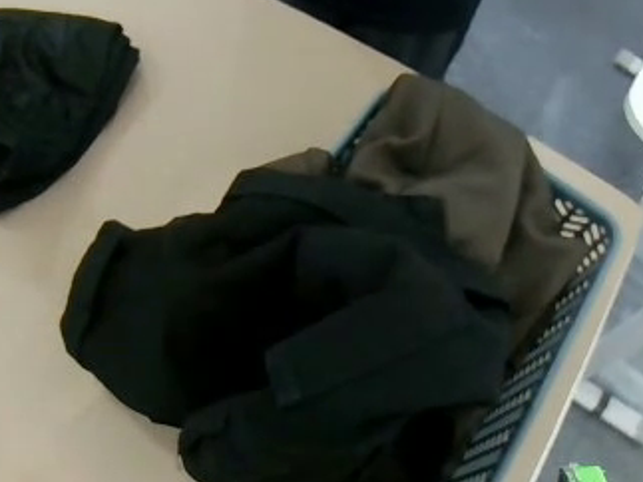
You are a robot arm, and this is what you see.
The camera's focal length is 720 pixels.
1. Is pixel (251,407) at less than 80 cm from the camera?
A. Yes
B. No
A. Yes
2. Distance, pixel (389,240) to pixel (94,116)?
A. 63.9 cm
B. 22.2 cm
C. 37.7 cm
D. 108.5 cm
C. 37.7 cm
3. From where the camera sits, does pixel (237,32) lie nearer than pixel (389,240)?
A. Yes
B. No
B. No
